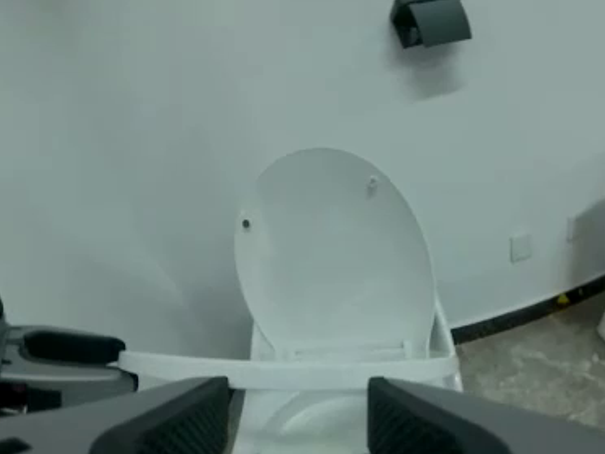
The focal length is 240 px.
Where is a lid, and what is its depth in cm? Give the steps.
Location: (330, 248)
Edge pixels: (235, 253), (426, 244)
Size in pixels = √((426 − 235)² + (253 − 244)²) = 191 px
True size ≈ 35.4 cm
Distance from the camera = focal length × true size ÷ size in pixels = 240 × 35.4 ÷ 191 = 44.5 cm
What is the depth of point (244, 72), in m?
0.590
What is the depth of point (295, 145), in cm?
66.1
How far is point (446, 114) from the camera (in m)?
0.551
